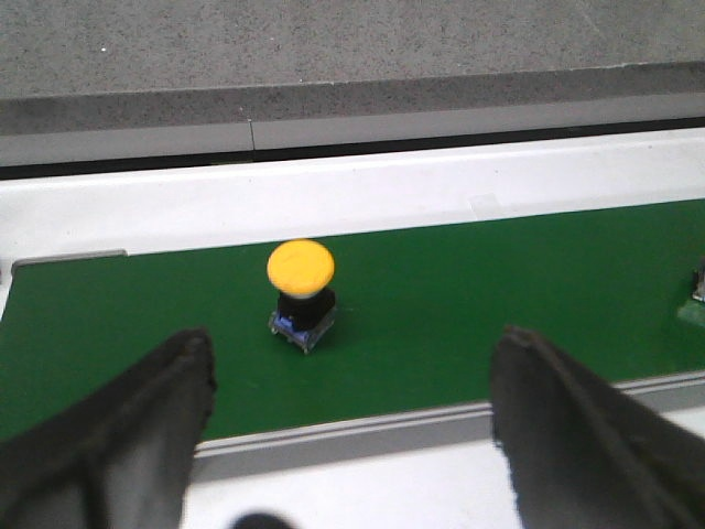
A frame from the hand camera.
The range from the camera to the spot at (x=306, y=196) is 53.5 centimeters.
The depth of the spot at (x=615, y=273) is 40.5 centimeters.
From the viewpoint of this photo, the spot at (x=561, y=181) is 56.6 centimeters away.
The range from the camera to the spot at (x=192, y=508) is 35.4 centimeters.
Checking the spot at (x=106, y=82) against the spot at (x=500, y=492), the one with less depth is the spot at (x=500, y=492).
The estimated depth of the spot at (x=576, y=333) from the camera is 37.1 centimeters.
